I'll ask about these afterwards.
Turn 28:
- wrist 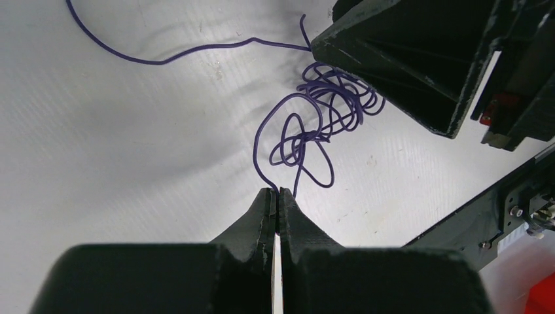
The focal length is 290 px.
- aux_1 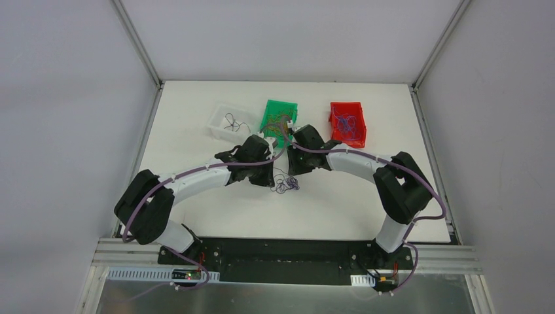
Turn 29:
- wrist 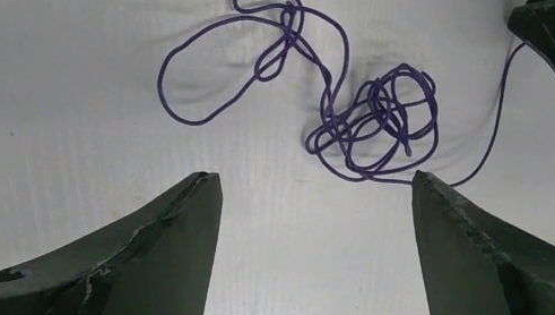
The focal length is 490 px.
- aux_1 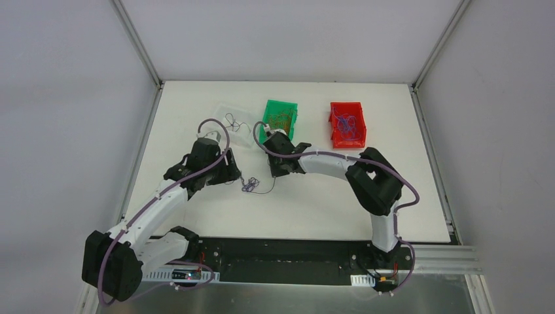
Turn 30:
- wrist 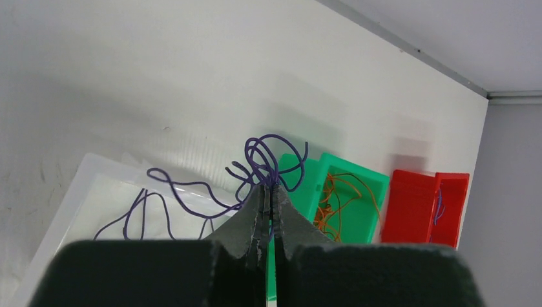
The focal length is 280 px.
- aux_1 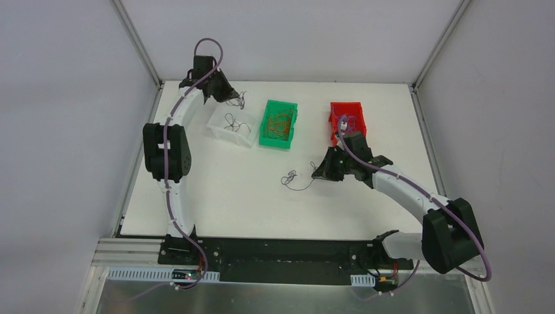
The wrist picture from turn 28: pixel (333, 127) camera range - 20.7 centimetres
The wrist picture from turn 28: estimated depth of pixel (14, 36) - 12.6 centimetres
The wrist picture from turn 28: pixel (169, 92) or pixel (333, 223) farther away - pixel (333, 223)
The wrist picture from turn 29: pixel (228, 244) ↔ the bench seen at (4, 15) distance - 14.0 centimetres
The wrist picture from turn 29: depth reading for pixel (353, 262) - 27.6 centimetres
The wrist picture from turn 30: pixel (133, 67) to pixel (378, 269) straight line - 27.1 centimetres
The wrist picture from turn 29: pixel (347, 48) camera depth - 23.5 centimetres
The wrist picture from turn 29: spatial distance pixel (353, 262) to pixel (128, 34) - 16.7 centimetres
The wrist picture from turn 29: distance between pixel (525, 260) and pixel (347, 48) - 17.3 centimetres
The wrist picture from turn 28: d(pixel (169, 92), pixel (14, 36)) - 6.8 centimetres
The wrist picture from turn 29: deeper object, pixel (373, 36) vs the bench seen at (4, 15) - pixel (373, 36)
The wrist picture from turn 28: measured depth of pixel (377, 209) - 25.8 centimetres
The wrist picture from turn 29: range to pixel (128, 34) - 20.8 centimetres
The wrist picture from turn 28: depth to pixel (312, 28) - 17.6 centimetres
